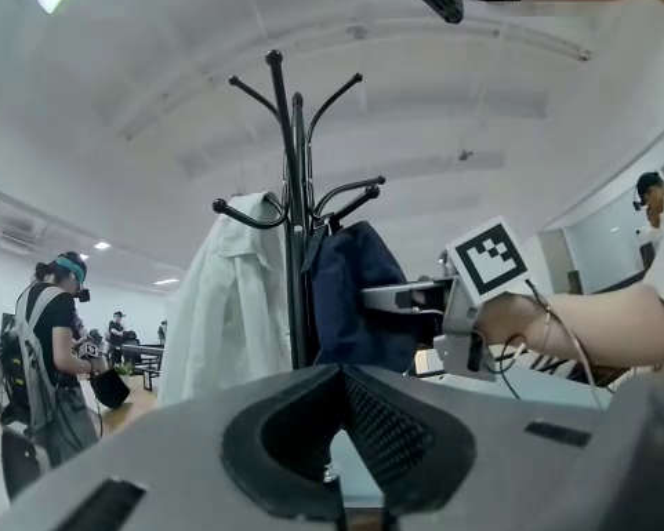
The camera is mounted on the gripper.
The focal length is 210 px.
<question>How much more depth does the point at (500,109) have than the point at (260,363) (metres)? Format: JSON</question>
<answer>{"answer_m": 1.72}</answer>
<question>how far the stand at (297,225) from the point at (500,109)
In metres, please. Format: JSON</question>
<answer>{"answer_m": 3.73}</answer>
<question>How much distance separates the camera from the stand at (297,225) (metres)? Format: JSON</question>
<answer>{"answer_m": 0.32}</answer>
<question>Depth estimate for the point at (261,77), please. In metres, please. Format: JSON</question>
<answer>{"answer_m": 1.67}</answer>
